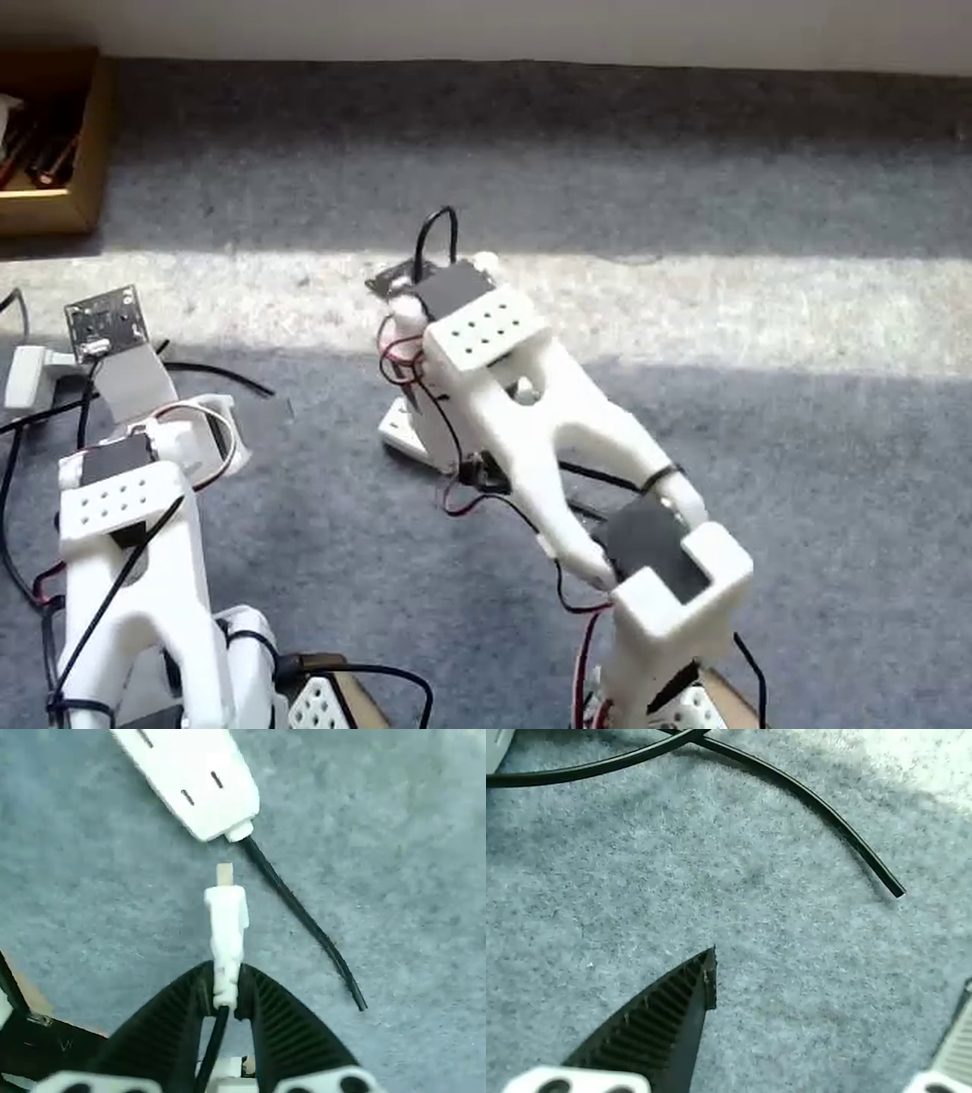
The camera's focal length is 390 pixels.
Straight-line distance, the white socket block located at 490,732 to the spot at pixel 770,1085: 16.5 centimeters.
The photo places the white socket block located at 490,732 at a depth of 13.7 centimeters.
The spot at pixel 742,1002 has a depth from the camera of 14.9 centimeters.
The distance of the spot at pixel 742,1002 from the spot at pixel 743,864 is about 5.3 centimeters.
